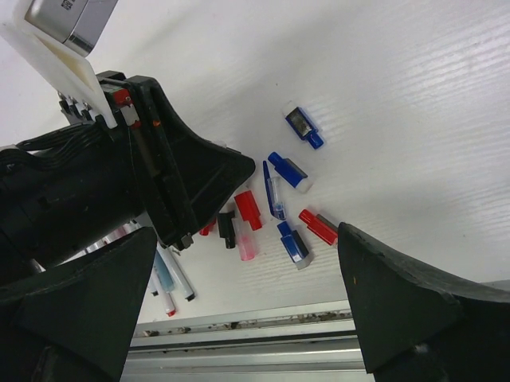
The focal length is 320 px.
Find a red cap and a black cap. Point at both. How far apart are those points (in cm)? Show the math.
Red cap: at (248, 209), depth: about 26.4 cm
Black cap: at (227, 229), depth: about 27.6 cm
Gap in the image plane: about 2.6 cm
Depth gap = 27.6 - 26.4 = 1.2 cm
Total distance = sqrt(gap in the image plane^2 + depth gap^2) = sqrt(2.6^2 + 1.2^2) = 2.9 cm
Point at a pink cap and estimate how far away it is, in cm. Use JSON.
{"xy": [246, 243], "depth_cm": 27.4}
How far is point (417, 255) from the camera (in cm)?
22.2
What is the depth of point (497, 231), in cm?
19.9
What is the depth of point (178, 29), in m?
0.281
